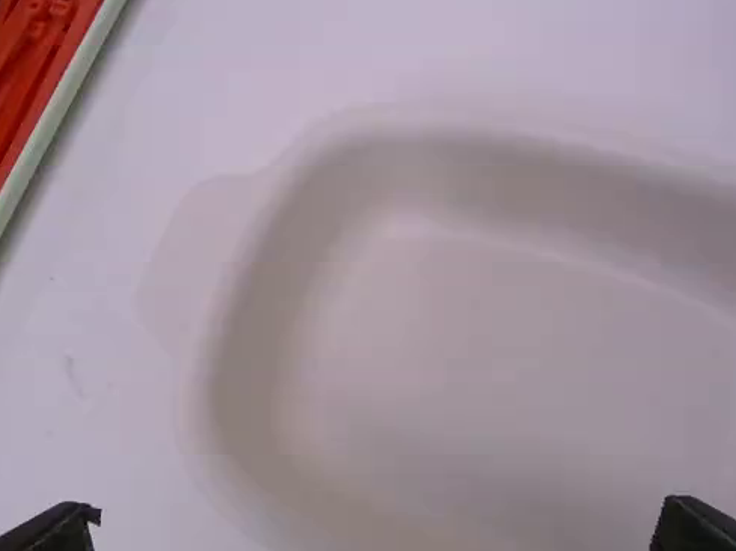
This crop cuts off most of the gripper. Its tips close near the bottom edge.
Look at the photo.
Relative to the end effector, the dish at 492,152 falls on the right.
Along the gripper's pointing direction, the dish at 492,152 lies ahead of the fingertips by 125 mm.
In the eye-in-hand camera, the up/down gap between the gripper's aim and the dish at 492,152 is 37 mm up.
